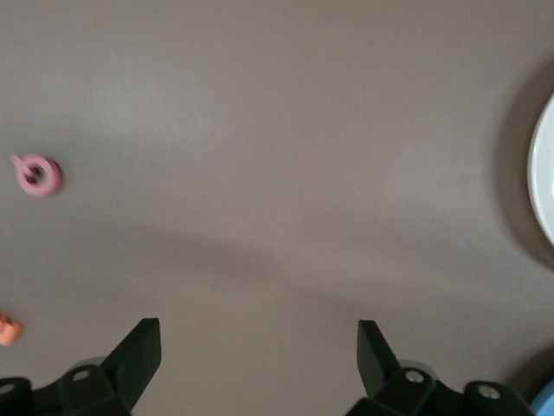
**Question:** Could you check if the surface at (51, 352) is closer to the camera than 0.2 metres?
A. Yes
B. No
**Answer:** B.

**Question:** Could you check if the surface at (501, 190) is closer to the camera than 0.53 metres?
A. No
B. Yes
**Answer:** B.

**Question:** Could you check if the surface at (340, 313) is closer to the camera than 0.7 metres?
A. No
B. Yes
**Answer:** B.

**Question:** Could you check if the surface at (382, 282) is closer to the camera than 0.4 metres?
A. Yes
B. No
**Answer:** A.

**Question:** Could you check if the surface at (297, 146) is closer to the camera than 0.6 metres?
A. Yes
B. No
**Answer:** A.

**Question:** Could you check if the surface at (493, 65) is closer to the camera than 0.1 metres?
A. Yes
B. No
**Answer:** B.

